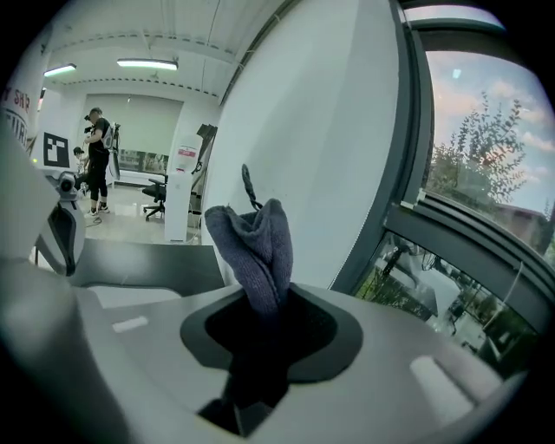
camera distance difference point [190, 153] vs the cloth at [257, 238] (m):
1.145
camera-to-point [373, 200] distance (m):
0.274
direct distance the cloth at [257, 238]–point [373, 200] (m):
0.318
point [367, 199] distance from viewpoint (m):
0.252
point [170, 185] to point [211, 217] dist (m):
1.635
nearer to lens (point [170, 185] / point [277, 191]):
point [277, 191]
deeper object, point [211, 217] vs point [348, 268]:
point [348, 268]
